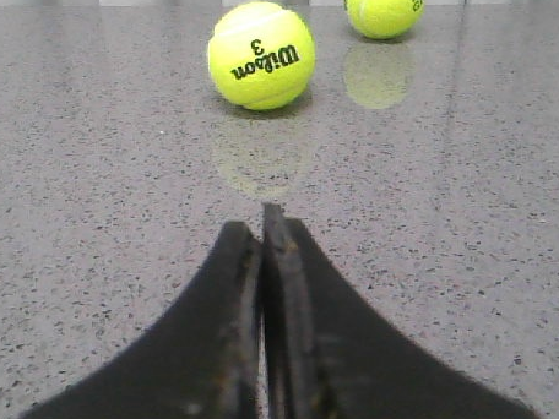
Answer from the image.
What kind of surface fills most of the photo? A shiny, speckled grey stone-like surface
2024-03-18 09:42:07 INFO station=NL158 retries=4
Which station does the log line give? The log line gives the station as NL158.
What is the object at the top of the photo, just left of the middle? It is a yellow-green tennis ball.
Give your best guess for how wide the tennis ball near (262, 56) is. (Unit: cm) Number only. 6.6
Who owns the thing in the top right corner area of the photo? I can't tell who owns it from the photo.
